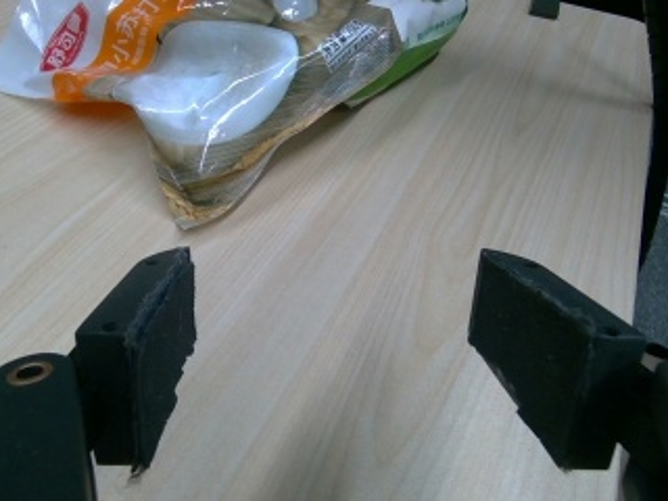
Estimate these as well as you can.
Input: How far is the bags near (218, 72) from where the picture was taken (cm)? Answer in JSON.
Output: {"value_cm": 20.9}
Input: So how far away from us is the spot at (424, 270) in this picture (cm)? Answer in JSON.
Output: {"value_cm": 19.7}
Input: Estimate how far from the lens the spot at (151, 218) is. Answer in cm. Answer in JSON.
Output: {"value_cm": 19.9}
Input: Order the spot at (458, 372) and the spot at (474, 30) by distance to the camera: which is closest? Answer in JSON.
Output: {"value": "spot at (458, 372)"}
Input: What's the extra depth of the spot at (69, 107) beyond the spot at (195, 476) (cm)? Answer in JSON.
Output: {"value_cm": 10.5}
Input: Along the viewing direction, how far away is the spot at (522, 86) (cm)? Answer in JSON.
Output: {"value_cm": 29.6}
Input: Could you tell me how far apart the bags near (218, 72) and the spot at (522, 86) really are (cm)? Answer in JSON.
Output: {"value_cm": 19.4}
